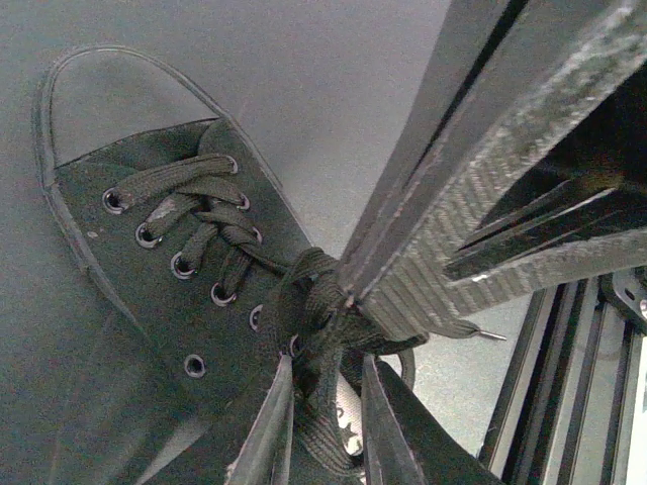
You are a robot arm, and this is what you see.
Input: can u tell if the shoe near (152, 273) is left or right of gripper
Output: Left.
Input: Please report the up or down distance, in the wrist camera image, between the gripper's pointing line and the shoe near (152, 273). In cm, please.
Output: Up by 0.4 centimeters.
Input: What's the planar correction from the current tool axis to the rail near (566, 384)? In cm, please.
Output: Right by 14.8 centimeters / down by 11.3 centimeters.
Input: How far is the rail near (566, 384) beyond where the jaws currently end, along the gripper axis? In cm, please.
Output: 11.4 centimeters.
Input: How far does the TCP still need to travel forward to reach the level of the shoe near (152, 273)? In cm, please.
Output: 4.5 centimeters.
